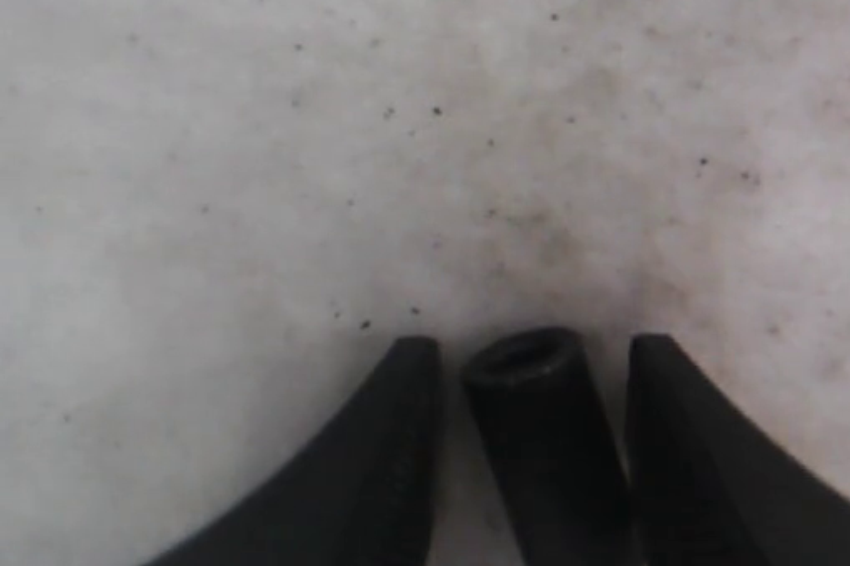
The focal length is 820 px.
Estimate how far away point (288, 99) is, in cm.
11.3
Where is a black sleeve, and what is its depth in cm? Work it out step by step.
Position in the image: (551, 475)
Endpoints: (497, 486), (615, 448)
Span in the image = sqrt((615 - 497)^2 + (486 - 448)^2) = 124 px
Real span: about 1.7 cm
Depth = focal length * real span / span in the image = 820 * 1.7 / 124 = 11.2 cm
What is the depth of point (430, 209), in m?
0.118
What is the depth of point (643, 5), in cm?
11.9
